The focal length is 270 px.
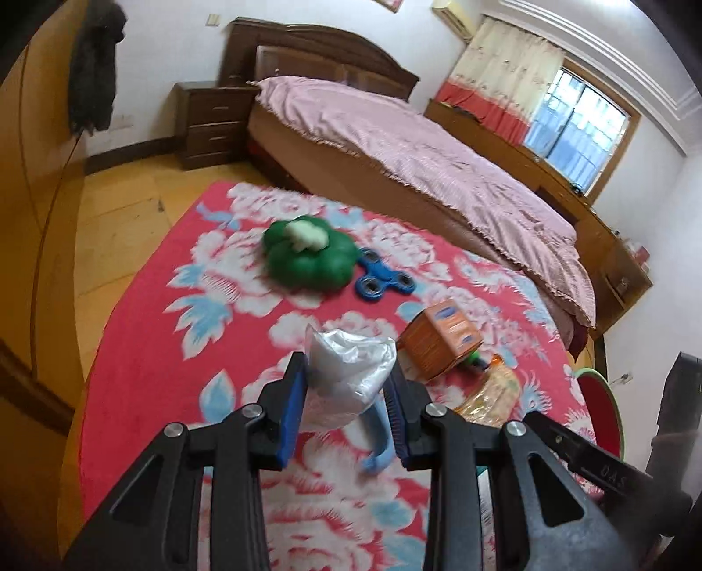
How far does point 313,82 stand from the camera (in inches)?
54.75

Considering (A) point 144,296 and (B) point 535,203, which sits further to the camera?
(B) point 535,203

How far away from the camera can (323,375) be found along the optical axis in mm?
100

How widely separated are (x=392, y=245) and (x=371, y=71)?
2.458 metres

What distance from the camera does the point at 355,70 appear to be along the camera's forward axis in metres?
1.709

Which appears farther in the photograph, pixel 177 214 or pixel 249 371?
pixel 177 214

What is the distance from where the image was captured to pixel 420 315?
0.207 m

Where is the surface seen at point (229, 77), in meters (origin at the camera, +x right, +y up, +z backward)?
(-0.773, 1.389, -1.222)

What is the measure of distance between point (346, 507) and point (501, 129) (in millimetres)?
3549

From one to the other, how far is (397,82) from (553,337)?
9.261ft

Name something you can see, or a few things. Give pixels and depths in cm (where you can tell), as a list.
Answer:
- floral cloth (145, 352): 14.8 cm
- crinkly clear plastic bag (351, 374)

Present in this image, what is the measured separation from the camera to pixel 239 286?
217 millimetres

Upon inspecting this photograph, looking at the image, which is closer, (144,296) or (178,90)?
(144,296)

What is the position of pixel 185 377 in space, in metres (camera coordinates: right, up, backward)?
(-0.109, -0.058, -0.151)

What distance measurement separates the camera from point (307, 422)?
12.1cm

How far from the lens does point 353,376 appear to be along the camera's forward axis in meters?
0.099

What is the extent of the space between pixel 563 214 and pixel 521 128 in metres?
1.122

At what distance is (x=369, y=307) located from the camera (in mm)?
250
